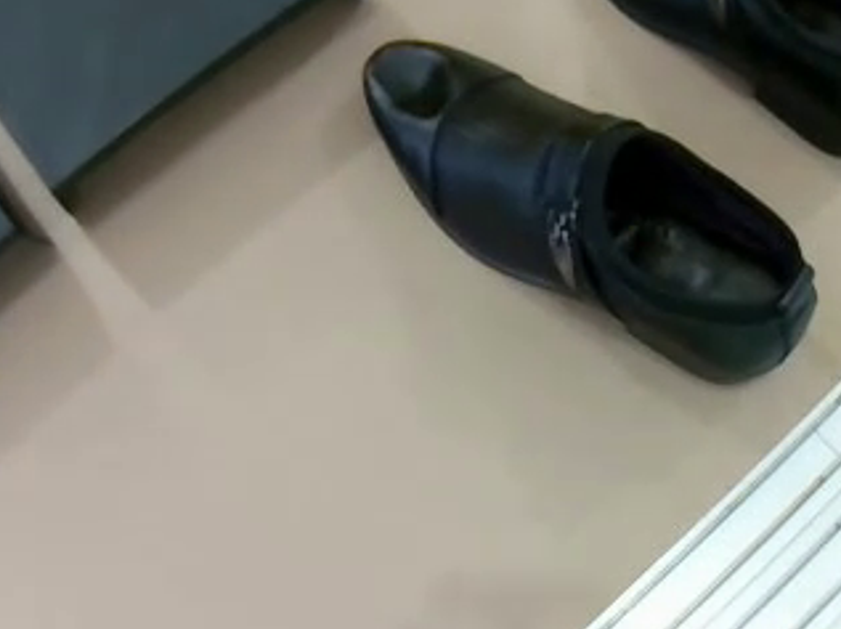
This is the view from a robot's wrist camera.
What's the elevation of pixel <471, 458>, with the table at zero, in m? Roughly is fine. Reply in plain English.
Pixel <471, 458> is 0.00 m above the table.
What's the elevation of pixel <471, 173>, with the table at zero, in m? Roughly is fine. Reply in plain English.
Measured up from the table, pixel <471, 173> is at 0.04 m.
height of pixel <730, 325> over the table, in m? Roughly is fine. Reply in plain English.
Relative to the table, the height of pixel <730, 325> is 0.07 m.
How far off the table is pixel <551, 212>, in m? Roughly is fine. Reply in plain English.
Measured up from the table, pixel <551, 212> is at 0.07 m.
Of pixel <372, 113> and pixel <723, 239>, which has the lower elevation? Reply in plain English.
Of pixel <372, 113> and pixel <723, 239>, pixel <372, 113> is lower.
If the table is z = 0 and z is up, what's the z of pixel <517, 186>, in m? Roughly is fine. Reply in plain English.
Pixel <517, 186> is 0.06 m above the table.
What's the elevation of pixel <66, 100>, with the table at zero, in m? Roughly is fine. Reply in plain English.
Relative to the table, the height of pixel <66, 100> is 0.07 m.
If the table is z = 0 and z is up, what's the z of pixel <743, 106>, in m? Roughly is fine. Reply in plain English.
Measured up from the table, pixel <743, 106> is at 0.00 m.
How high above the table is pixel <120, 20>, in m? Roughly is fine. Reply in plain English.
Relative to the table, the height of pixel <120, 20> is 0.07 m.
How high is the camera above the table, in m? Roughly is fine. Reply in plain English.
The lens's height over the table is 0.49 m.
